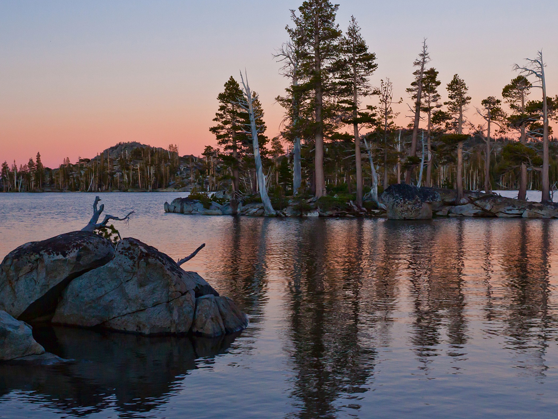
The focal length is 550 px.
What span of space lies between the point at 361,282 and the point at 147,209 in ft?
196

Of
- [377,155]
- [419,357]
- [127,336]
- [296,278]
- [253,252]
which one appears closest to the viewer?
[419,357]

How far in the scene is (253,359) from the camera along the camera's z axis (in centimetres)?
1017

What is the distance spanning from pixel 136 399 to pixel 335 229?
104ft

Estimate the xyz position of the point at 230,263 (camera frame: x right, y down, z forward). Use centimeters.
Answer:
(-202, 223, 2282)

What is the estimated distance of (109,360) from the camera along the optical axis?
10253mm

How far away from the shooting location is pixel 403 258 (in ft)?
78.8

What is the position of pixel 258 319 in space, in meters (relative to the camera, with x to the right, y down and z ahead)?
(-0.48, 2.65, 13.19)

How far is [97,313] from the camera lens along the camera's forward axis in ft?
41.4

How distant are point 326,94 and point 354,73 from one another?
11.5 ft

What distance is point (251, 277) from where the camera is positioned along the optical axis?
63.6 feet

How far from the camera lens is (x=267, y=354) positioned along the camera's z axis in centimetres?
1046

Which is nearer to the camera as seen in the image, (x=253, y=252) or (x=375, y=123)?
(x=253, y=252)

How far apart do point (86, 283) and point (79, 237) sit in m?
1.39

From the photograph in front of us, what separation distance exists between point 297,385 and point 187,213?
57.4 metres

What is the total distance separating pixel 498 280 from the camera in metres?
18.5

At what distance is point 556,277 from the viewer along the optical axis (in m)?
19.2

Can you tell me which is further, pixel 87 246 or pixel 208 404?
pixel 87 246

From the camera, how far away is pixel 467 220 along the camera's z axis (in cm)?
4923

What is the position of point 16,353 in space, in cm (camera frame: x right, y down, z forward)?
(-484, 264, 1006)

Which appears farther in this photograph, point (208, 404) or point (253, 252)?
point (253, 252)

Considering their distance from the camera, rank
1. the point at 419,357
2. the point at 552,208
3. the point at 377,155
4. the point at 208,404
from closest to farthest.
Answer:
the point at 208,404
the point at 419,357
the point at 552,208
the point at 377,155

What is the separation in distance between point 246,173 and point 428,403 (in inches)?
2739
